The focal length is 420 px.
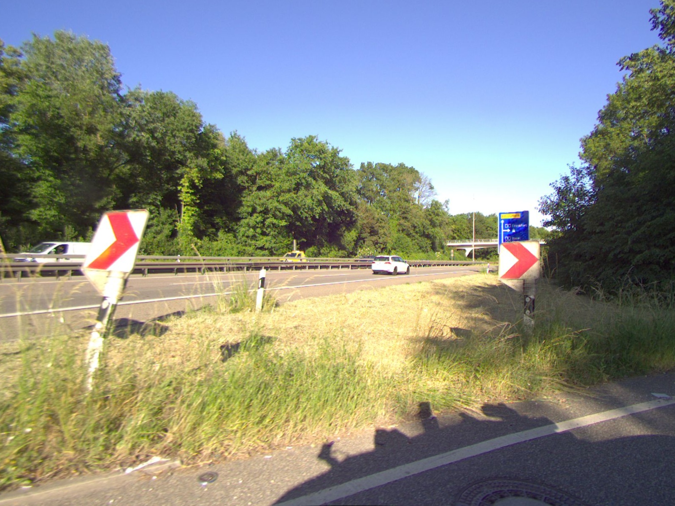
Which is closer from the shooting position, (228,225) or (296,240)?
(228,225)

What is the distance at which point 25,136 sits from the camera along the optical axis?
38.4m

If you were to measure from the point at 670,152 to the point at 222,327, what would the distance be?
17.5 metres

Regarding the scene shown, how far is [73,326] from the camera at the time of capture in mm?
7536

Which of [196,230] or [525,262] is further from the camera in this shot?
[196,230]

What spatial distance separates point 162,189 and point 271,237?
50.9ft

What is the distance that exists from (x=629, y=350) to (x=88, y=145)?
44.9 m

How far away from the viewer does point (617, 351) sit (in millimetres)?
5041

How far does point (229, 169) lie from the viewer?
5424 centimetres

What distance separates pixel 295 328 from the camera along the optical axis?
8.16 meters

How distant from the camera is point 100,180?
48592mm

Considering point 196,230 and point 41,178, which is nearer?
point 41,178

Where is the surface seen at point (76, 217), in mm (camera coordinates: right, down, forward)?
(-24831, -3228, 40624)

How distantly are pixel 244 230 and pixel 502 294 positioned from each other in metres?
43.8

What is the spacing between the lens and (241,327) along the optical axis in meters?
8.12

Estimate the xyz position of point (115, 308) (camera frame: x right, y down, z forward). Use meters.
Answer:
(-4.97, 1.20, 9.52)

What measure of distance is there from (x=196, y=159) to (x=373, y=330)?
4215cm

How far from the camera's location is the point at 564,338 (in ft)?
16.6

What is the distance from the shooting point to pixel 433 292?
17.3 metres

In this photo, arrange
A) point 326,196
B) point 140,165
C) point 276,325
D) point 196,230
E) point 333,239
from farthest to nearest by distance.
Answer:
1. point 333,239
2. point 326,196
3. point 196,230
4. point 140,165
5. point 276,325

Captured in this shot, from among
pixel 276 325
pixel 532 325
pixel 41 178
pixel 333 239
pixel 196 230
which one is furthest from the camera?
pixel 333 239

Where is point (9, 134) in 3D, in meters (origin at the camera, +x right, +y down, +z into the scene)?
(-32.90, -11.46, 43.33)

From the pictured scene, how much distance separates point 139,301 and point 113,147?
36.9 meters
